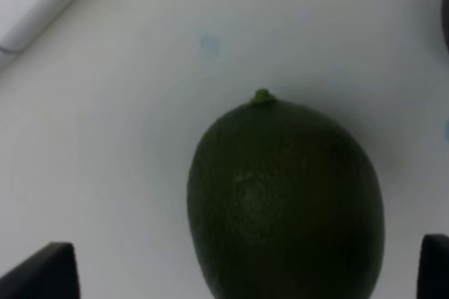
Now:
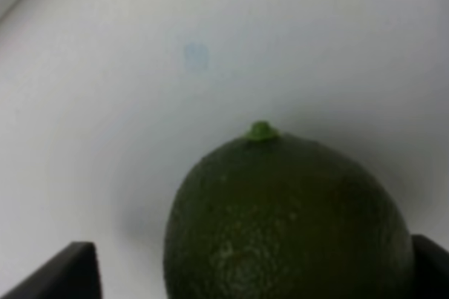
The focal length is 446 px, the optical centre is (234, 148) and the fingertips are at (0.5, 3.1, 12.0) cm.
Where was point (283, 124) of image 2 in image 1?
[279, 93]
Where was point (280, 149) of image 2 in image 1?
[278, 107]
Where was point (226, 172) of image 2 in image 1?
[237, 125]
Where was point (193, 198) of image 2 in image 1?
[212, 145]
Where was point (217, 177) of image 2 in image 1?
[230, 129]
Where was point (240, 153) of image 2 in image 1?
[247, 111]
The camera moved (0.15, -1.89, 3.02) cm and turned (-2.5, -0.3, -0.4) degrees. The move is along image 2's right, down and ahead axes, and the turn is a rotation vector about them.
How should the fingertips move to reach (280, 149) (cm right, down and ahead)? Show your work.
Same point in image 1: (278, 107)
Lens distortion: small
Without the rotation = (278, 107) rotated by (2.5, 0.3, 0.4) degrees = (281, 88)
Parallax in y = 88 − 149 = -61 px
Pixels from centre = 88 − 148 = -60 px
Depth = (focal length × move down − pixels from centre × move ahead) ÷ parallax = (446 × (-1.89) − (-60) × 3.02) ÷ (-61) = (-842.94 − (-181.2)) ÷ (-61) = -661.74 ÷ (-61) = 10.8 cm
Right of the camera = (x − centre x) × depth ÷ focal length = (280 − 234) × 10.8 ÷ 446 = 1.1 cm
Down from the camera = (y − centre y) × depth ÷ focal length = (149 − 148) × 10.8 ÷ 446 = 0.0 cm
From the fingertips = (right, down, depth) − fingertips = (1.1, 0.0, 10.8) − (0.5, 3.1, 12.0) = (0.6, -3.1, -1.2) cm
Between the fingers? no
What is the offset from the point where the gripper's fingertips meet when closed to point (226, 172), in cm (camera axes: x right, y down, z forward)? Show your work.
Same point in image 1: (237, 125)
Lens distortion: small
Without the rotation = (237, 125) rotated by (2.5, 0.3, 0.4) degrees = (240, 105)
Parallax in y = 105 − 172 = -67 px
Pixels from centre = 105 − 148 = -43 px
Depth = (focal length × move down − pixels from centre × move ahead) ÷ parallax = (446 × (-1.89) − (-43) × 3.02) ÷ (-67) = (-842.94 − (-129.86)) ÷ (-67) = -713.08 ÷ (-67) = 10.6 cm
Right of the camera = (x − centre x) × depth ÷ focal length = (226 − 234) × 10.6 ÷ 446 = -0.2 cm
Down from the camera = (y − centre y) × depth ÷ focal length = (172 − 148) × 10.6 ÷ 446 = 0.6 cm
From the fingertips = (right, down, depth) − fingertips = (-0.2, 0.6, 10.6) − (0.5, 3.1, 12.0) = (-0.7, -2.5, -1.4) cm
Between the fingers? no
